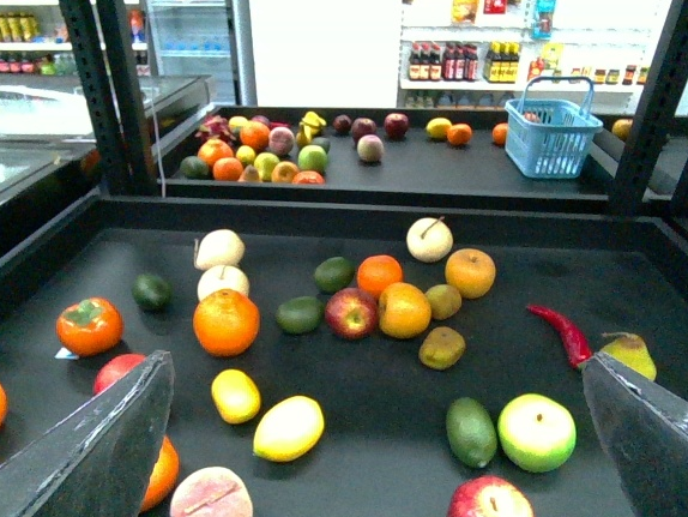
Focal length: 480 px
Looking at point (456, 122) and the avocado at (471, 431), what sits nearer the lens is the avocado at (471, 431).
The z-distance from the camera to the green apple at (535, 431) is 21.8 in.
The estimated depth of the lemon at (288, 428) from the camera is 21.6 in.
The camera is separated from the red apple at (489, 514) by 17.7 in.
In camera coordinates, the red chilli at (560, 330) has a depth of 31.0 in.
